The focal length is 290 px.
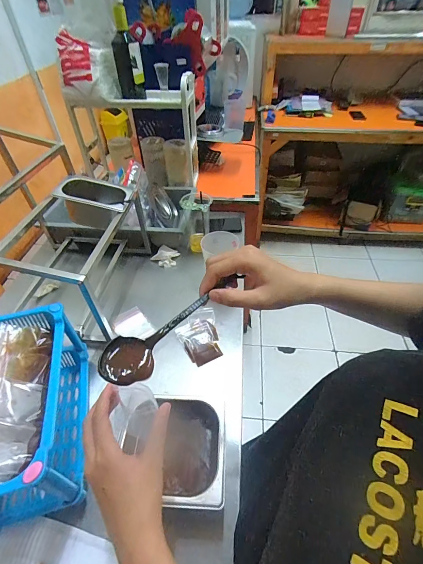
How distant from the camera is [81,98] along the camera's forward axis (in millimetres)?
982

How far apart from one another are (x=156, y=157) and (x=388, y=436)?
1.133 metres

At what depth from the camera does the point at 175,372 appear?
68.2 centimetres

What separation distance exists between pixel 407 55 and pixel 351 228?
1085 millimetres

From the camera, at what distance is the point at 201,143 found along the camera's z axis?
4.188 ft

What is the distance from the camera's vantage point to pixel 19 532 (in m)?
0.453

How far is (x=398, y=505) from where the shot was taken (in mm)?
185

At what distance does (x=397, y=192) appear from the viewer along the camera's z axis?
2.102 metres

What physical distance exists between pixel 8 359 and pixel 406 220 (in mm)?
2634

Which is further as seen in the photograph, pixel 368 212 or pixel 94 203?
pixel 368 212

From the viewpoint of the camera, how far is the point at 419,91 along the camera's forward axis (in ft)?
5.975

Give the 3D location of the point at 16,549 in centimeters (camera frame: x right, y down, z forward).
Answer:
(-29.7, 40.6, 44.3)

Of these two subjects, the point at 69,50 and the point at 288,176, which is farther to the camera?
the point at 288,176

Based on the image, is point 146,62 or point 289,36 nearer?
point 146,62

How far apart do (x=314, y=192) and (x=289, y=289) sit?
211.3cm

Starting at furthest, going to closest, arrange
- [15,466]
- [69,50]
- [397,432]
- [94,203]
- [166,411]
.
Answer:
[69,50]
[94,203]
[15,466]
[166,411]
[397,432]

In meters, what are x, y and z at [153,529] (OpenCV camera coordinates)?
(-0.053, 0.223, 0.262)

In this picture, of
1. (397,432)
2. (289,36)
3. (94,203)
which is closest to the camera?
(397,432)

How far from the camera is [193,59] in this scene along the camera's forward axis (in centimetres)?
118.2

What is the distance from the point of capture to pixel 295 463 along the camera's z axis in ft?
1.141

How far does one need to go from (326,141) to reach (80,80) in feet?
4.563

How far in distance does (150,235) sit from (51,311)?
0.439 m

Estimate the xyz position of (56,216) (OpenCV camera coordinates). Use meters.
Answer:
(-0.503, -0.213, 0.942)
